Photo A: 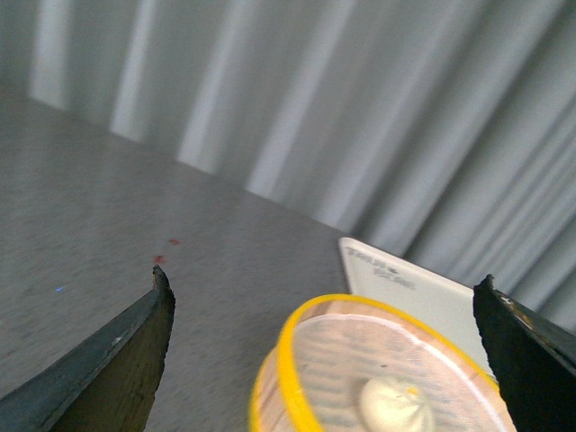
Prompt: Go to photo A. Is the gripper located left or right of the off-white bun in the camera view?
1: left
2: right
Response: 1

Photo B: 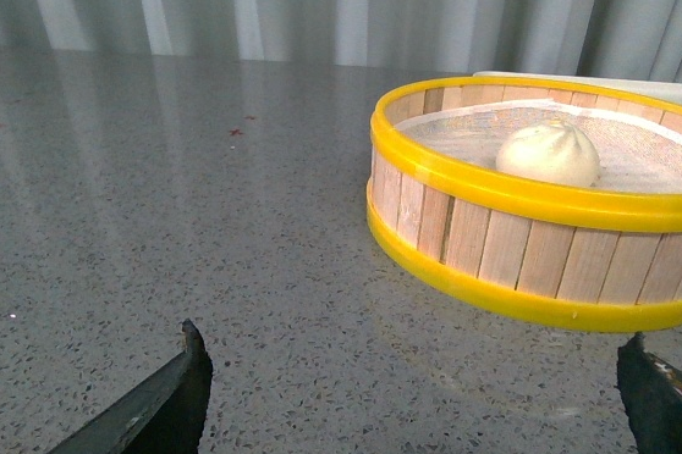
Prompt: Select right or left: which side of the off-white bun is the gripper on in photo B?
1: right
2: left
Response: 2

